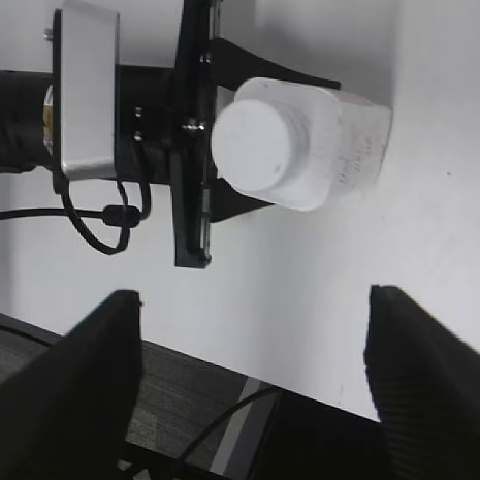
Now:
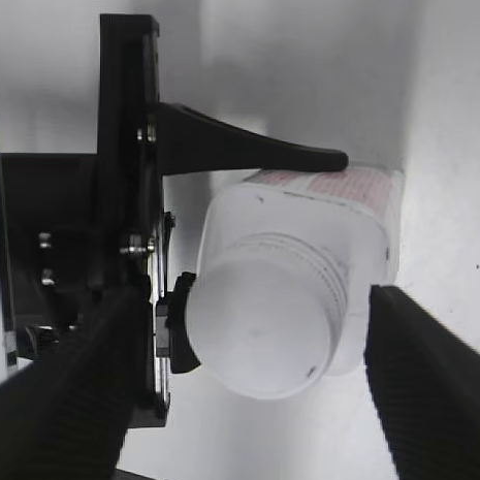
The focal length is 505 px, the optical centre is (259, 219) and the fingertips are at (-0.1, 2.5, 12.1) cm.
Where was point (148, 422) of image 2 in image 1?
[192, 263]
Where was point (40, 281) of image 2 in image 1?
[133, 139]
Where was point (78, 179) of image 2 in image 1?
[161, 83]
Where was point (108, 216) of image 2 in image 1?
[177, 102]
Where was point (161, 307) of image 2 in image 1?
[207, 183]
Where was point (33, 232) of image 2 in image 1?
[132, 106]
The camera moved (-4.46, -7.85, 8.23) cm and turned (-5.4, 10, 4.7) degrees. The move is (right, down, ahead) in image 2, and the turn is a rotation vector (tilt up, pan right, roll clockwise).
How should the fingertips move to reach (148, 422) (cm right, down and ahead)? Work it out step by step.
Same point in image 1: (192, 263)
Lens distortion: small
Corrected for the turn = (192, 263) rotated by (5.4, -10, -4.7) degrees = (102, 225)
Disparity in y = 225 - 422 = -197 px
Pixels from centre = 225 - 219 = 6 px
Depth = (focal length * move down - pixels from centre * move ahead) / disparity = (505 * (-7.85) - 6 * 8.23) / (-197) = (-3964.25 - 49.38) / (-197) = -4013.63 / (-197) = 20.4 cm
Right of the camera = (x - centre x) * depth / focal length = (148 - 259) * 20.4 / 505 = -4.5 cm
Down from the camera = (y - centre y) * depth / focal length = (422 - 219) * 20.4 / 505 = 8.2 cm
From the fingertips = (right, down, depth) - fingertips = (-4.5, 8.2, 20.4) - (-0.1, 2.5, 12.1) = (-4.4, 5.7, 8.3) cm
If I closed now, would that point be between the fingertips? no
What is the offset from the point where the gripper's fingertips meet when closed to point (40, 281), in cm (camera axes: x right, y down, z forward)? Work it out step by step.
Same point in image 1: (133, 139)
Lens distortion: small
Corrected for the turn = (133, 139) rotated by (5.4, -10, -4.7) degrees = (22, 98)
Disparity in y = 98 - 281 = -183 px
Pixels from centre = 98 - 219 = -121 px
Depth = (focal length * move down - pixels from centre * move ahead) / disparity = (505 * (-7.85) - (-121) * 8.23) / (-183) = (-3964.25 - (-995.83)) / (-183) = -2968.42 / (-183) = 16.2 cm
Right of the camera = (x - centre x) * depth / focal length = (40 - 259) * 16.2 / 505 = -7.0 cm
Down from the camera = (y - centre y) * depth / focal length = (281 - 219) * 16.2 / 505 = 2.0 cm
From the fingertips = (right, down, depth) - fingertips = (-7.0, 2.0, 16.2) - (-0.1, 2.5, 12.1) = (-6.9, -0.5, 4.1) cm
If I closed now, would that point be between the fingertips? no
